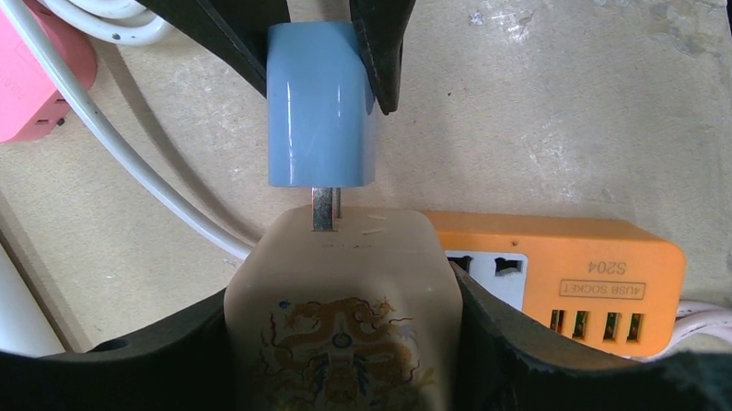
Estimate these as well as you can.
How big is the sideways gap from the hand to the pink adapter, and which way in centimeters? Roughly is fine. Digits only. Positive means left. 13
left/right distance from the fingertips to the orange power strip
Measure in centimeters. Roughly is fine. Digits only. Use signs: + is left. -9
